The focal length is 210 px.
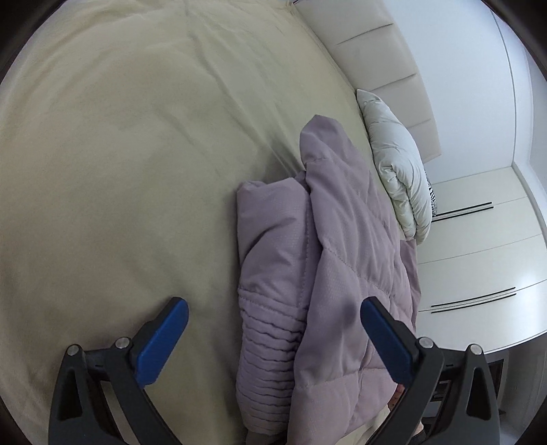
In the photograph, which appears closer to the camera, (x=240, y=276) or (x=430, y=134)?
(x=240, y=276)

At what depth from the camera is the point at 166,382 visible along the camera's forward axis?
83mm

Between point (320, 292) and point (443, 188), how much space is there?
2690 mm

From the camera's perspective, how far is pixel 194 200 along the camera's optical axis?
12.0cm

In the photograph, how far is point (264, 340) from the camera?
0.11m

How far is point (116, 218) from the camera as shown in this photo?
0.260 ft

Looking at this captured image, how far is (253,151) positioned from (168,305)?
0.472ft

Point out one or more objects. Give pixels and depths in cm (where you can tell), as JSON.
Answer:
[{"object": "headboard", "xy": [376, 62]}, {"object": "bed", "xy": [137, 171], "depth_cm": 9.1}, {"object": "pillow", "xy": [397, 171], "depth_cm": 84.2}]

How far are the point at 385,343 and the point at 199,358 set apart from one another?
102mm

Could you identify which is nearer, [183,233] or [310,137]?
[183,233]

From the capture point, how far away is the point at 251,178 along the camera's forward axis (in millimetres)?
167

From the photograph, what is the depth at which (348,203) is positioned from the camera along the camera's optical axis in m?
0.15

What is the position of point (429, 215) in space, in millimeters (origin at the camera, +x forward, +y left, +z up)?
(1088, -1016, 122)

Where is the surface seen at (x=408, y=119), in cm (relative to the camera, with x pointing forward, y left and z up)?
(125.7, -110.2, 93.5)

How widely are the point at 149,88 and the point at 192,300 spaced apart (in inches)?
5.64

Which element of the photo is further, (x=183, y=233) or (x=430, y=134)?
(x=430, y=134)

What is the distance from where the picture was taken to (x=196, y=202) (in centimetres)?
12.1

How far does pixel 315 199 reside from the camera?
0.463ft
